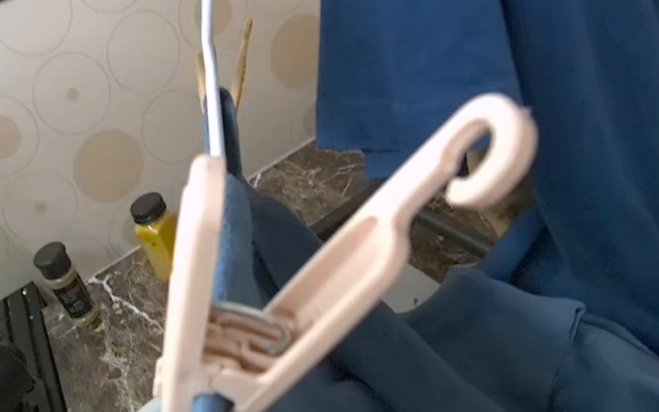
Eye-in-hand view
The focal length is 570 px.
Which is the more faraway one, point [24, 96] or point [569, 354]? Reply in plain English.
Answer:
When point [24, 96] and point [569, 354] are compared by camera distance, the farther is point [24, 96].
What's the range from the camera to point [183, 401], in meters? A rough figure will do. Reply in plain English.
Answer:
The depth of point [183, 401] is 0.09 meters.
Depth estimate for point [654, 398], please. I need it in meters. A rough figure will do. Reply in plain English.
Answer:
In camera coordinates, point [654, 398] has a depth of 0.33 meters.
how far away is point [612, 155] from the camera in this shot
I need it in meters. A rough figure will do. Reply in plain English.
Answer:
The distance from the camera to point [612, 155] is 0.33 meters.
